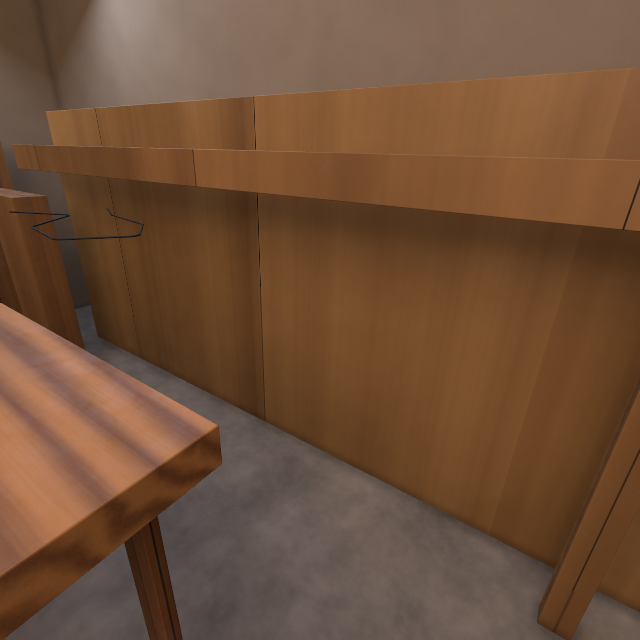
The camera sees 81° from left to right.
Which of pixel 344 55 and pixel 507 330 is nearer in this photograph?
pixel 507 330

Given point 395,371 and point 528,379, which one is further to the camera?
point 395,371

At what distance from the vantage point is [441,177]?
0.703 m

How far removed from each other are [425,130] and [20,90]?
2.455 metres

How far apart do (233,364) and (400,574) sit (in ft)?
3.151

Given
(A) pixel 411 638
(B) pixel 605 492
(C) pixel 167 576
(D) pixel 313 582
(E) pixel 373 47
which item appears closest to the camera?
(C) pixel 167 576

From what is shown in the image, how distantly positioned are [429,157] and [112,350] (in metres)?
2.035

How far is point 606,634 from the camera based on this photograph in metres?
0.907

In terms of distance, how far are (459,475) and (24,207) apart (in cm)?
196.2

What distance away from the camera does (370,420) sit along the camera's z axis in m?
1.257

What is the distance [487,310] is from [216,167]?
0.803 meters

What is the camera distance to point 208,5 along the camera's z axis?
1471 mm

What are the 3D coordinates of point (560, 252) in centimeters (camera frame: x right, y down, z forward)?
(51.7, -14.5, 80.4)

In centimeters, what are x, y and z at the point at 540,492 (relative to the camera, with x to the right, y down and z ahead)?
(59.0, 46.1, 100.1)

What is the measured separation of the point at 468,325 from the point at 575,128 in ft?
1.537

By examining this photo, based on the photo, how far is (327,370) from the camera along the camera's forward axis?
129.5cm

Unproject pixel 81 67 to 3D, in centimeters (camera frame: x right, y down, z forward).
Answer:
(-130.3, -138.0, 204.5)

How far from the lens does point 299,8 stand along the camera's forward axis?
1273 mm

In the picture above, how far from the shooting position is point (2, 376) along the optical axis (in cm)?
42.7

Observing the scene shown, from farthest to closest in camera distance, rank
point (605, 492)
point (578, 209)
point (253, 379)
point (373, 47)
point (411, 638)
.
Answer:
1. point (253, 379)
2. point (373, 47)
3. point (411, 638)
4. point (605, 492)
5. point (578, 209)

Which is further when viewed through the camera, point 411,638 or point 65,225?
point 65,225

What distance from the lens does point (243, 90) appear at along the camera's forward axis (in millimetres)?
1504

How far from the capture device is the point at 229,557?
1053 millimetres
